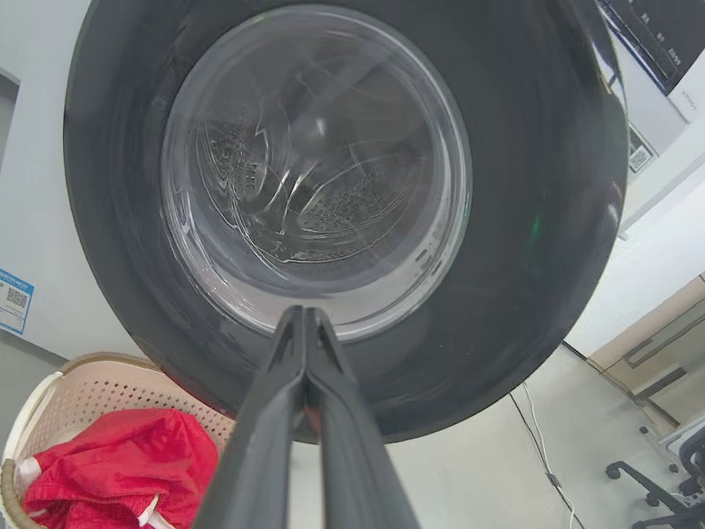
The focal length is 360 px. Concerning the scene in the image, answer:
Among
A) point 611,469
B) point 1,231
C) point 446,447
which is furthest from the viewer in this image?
point 611,469

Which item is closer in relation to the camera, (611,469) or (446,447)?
(446,447)

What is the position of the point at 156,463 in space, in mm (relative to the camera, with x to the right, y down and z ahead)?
(-205, 210, 353)

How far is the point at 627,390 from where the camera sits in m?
3.00

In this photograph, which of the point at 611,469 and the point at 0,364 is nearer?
the point at 0,364

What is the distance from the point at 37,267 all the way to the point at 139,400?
0.19 meters

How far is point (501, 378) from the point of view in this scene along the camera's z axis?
0.930ft

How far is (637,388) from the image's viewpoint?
9.801 ft

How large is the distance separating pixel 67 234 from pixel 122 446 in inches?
8.96

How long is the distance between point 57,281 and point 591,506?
5.380 ft

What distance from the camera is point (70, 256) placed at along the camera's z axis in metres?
0.35

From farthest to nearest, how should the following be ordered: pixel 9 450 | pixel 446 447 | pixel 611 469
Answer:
pixel 611 469 → pixel 446 447 → pixel 9 450

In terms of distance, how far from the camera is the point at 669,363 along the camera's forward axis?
2873mm

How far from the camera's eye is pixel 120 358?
0.37 meters

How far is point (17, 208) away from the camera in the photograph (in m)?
0.32

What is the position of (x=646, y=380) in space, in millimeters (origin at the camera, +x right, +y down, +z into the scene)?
(2245, 893, 2951)

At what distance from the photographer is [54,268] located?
353 mm

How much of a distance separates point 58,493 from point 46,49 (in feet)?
1.26

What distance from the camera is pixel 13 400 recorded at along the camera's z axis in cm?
36.8

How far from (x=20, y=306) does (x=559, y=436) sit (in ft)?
5.77

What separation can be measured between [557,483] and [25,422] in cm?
144.5

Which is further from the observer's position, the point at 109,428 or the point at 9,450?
the point at 109,428

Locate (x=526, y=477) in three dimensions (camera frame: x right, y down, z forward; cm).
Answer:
(50.9, 62.8, 111.0)
